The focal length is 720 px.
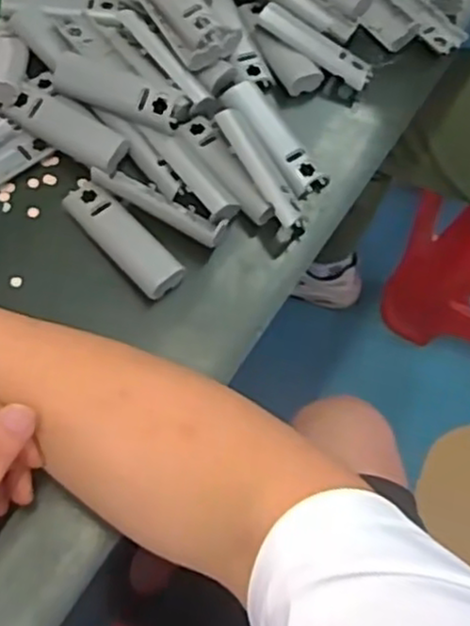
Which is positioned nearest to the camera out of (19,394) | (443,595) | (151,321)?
(443,595)

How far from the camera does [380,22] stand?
0.641 metres

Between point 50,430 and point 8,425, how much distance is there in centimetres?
3.1

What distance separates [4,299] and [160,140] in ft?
0.544

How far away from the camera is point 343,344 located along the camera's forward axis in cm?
134.1

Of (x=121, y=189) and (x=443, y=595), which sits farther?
(x=121, y=189)

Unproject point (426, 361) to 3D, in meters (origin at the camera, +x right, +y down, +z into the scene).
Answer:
(0.331, 0.076, 1.368)

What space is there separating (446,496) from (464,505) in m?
0.019

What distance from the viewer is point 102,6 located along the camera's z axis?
58.7 cm

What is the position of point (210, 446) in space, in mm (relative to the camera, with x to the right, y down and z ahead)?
(-15, 68, 386)

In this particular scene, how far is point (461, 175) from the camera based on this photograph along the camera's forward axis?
2.898 ft

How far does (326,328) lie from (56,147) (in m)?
0.895

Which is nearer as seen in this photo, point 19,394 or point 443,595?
point 443,595

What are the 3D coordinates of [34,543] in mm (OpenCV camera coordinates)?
(-121, 135, 430)

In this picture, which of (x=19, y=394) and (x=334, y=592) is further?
(x=19, y=394)

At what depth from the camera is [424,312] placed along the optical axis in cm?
135.8

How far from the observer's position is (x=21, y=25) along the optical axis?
21.77 inches

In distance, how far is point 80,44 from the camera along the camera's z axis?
551 millimetres

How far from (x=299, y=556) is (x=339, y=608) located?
0.104ft

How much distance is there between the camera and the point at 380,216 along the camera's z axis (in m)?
1.489

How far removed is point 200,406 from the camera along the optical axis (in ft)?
1.292

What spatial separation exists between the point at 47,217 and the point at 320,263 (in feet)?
2.829

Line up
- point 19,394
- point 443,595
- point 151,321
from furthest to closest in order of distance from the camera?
point 151,321 > point 19,394 > point 443,595
